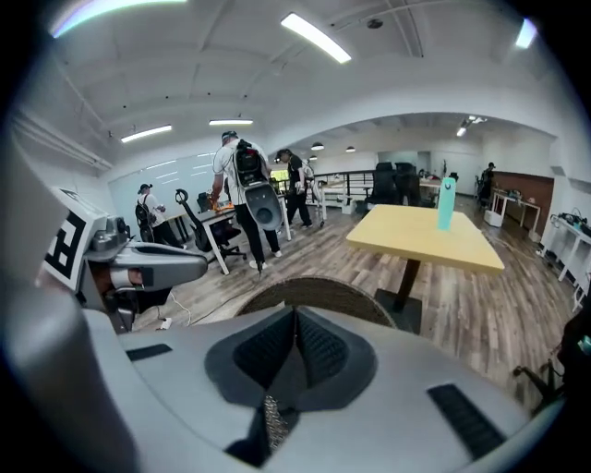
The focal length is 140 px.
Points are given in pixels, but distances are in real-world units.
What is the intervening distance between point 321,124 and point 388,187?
7.724ft

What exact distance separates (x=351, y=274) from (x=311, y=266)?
470 millimetres

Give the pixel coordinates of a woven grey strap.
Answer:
(271, 422)

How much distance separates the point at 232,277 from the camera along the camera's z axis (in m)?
1.615

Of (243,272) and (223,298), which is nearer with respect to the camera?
(223,298)

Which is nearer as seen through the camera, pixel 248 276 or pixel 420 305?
pixel 420 305

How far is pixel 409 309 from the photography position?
0.845 metres

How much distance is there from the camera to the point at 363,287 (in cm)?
118.8

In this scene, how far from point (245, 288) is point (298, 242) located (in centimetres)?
111.1

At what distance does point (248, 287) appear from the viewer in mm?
1432

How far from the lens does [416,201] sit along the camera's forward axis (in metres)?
1.701

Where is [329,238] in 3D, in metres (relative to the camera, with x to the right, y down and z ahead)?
(0.486, 0.020, 2.185)

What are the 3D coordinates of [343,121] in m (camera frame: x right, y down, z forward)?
(1.055, -2.717, 2.601)

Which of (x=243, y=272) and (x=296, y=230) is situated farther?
(x=296, y=230)

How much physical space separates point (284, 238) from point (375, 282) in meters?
1.613

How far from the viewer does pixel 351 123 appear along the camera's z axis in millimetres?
2533

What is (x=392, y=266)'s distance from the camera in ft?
4.430

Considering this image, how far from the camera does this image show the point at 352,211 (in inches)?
125.44
